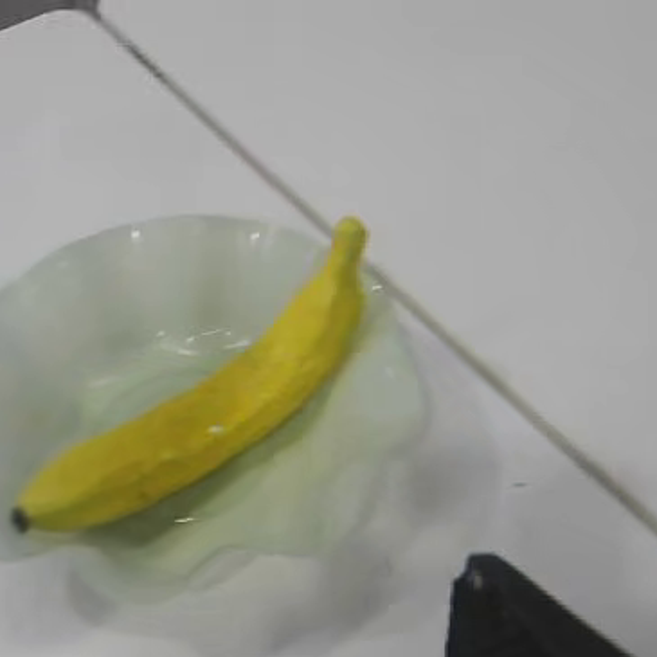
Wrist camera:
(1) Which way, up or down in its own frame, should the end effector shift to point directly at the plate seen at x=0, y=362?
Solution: down
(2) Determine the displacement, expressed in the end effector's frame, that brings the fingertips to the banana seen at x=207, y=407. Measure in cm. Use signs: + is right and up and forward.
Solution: [0.3, -10.5, 28.1]
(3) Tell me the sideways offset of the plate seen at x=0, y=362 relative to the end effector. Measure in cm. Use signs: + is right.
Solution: -10.1
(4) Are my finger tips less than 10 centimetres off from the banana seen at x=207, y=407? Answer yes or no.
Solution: No
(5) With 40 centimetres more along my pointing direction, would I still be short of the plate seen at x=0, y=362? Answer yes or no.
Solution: No
